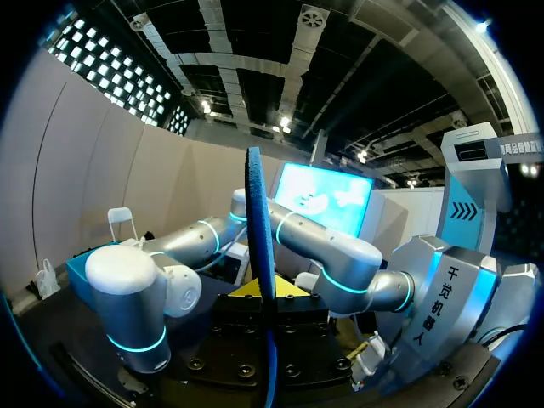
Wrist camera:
how far is the surface at (416, 225) from the surface at (150, 140) in real life
Use m. Tell me briefly.
Answer: Roughly 4.30 m.
Give the depth of the surface at (195, 70) relative to the camera. Use m. Tell me briefly.
Answer: About 4.47 m from the camera.
depth check: the surface at (338, 272) beyond the surface at (299, 184)? Reply YES or NO.
Answer: NO
